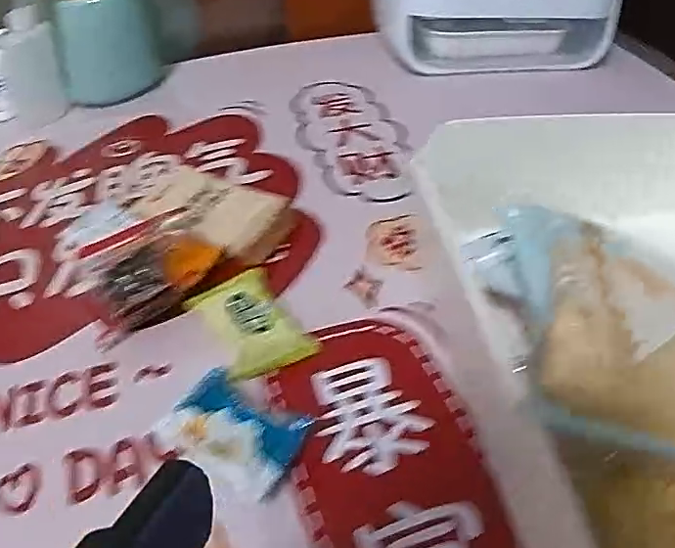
The point at (x=574, y=313) is at a depth of 23.2 cm.
Between the point at (x=376, y=376) and the point at (x=90, y=158), the one closer to the camera is the point at (x=376, y=376).
From where the picture was taken, the point at (x=221, y=1) is about 69.9 cm away.
The point at (x=275, y=500) lies at a distance from the point at (x=163, y=439) of about 7.0 cm.
For the point at (x=641, y=112) versus the point at (x=163, y=439), closer to the camera is the point at (x=163, y=439).
The point at (x=275, y=500) has a depth from the camera of 27.0 cm.
